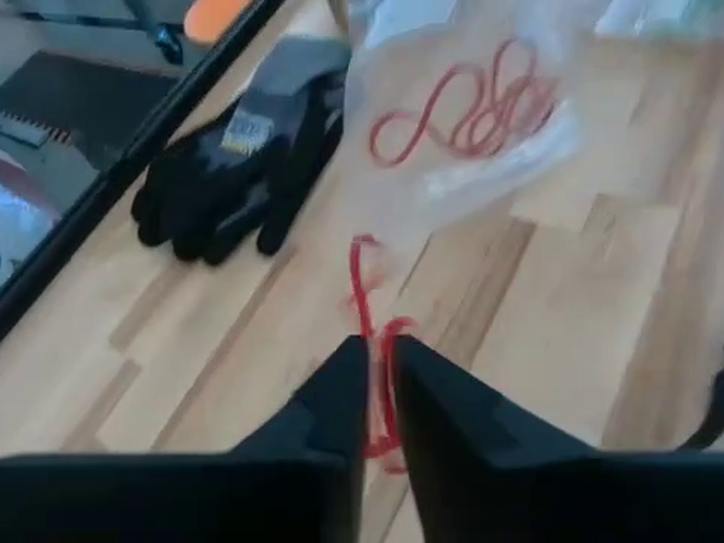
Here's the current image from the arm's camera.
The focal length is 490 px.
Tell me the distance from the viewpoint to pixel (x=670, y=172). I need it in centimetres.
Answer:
29.2
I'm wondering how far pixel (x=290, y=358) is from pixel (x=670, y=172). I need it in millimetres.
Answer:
250
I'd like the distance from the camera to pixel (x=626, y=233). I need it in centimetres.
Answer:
28.0
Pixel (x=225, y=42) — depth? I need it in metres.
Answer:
0.480
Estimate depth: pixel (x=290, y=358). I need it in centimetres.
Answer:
29.7
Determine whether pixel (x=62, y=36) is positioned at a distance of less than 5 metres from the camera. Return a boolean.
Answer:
true
